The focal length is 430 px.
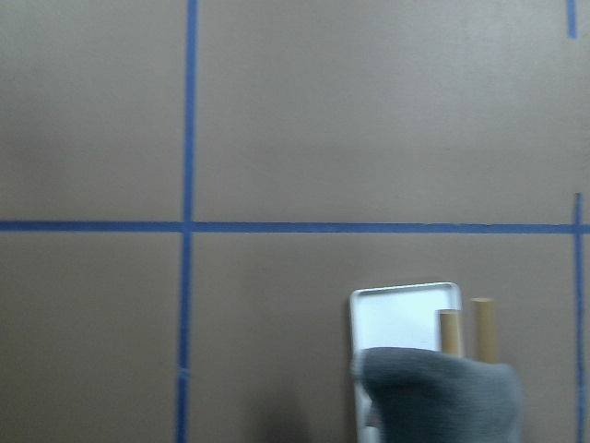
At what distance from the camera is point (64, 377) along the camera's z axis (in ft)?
1.265

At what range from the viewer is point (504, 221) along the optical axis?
1.454 feet

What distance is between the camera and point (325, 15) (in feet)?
1.423

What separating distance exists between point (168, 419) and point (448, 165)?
0.366m

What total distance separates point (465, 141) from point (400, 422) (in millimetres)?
283

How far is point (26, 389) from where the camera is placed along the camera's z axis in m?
0.381

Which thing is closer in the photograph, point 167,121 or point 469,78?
point 167,121

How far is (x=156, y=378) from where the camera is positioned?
0.395 m

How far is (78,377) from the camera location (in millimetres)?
387

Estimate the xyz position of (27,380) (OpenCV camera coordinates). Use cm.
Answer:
(-24.0, 14.0, 38.2)

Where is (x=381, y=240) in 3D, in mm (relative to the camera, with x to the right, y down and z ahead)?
(85, 16, 427)

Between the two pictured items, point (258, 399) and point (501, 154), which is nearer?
point (258, 399)

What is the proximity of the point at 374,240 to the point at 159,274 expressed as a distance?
20.9cm

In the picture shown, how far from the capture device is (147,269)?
0.400 metres

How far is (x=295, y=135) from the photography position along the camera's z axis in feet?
1.389

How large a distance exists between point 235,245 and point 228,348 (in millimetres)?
96

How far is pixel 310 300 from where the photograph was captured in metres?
0.416

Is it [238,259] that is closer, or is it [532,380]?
[238,259]

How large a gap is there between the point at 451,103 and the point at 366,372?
291mm

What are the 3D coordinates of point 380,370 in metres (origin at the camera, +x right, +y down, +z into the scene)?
(0.059, 0.102, 0.299)

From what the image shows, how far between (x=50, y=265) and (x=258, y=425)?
0.243 metres
